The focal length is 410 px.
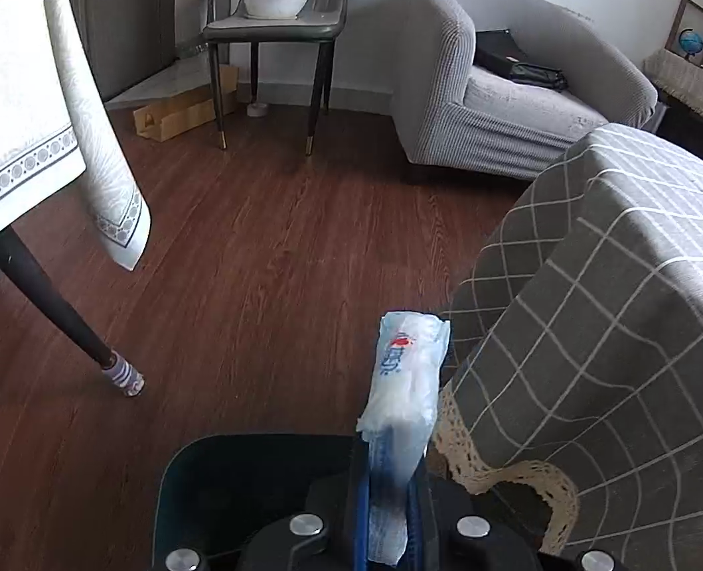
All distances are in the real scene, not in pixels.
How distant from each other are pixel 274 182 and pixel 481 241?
0.598m

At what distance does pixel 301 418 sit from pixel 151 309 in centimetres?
40.1

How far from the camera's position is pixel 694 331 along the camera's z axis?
13.4 centimetres

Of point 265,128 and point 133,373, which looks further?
point 265,128

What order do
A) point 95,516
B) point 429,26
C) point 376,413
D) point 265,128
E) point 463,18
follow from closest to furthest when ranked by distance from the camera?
point 376,413, point 95,516, point 463,18, point 429,26, point 265,128

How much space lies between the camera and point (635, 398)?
0.563 feet

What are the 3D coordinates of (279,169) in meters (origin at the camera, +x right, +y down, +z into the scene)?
(-0.222, -0.356, 1.197)

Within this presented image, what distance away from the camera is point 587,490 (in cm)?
21.7

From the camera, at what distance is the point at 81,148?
12.86 inches

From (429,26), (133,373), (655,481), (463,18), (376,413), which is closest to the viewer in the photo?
(376,413)

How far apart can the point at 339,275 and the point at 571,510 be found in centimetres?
70.6

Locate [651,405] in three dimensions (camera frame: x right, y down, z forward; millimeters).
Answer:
(154, 57, 162)

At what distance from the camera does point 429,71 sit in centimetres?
90.8

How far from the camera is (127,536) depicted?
45.8cm

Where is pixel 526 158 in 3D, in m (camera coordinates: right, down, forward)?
(0.482, -0.375, 1.047)

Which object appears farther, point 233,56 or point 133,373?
point 233,56

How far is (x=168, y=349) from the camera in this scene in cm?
70.8

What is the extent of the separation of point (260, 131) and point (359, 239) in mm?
719

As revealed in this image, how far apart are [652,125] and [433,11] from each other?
1027 millimetres

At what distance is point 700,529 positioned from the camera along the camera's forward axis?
110 millimetres

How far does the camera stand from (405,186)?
46.64 inches

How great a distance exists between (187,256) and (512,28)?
4.342 ft
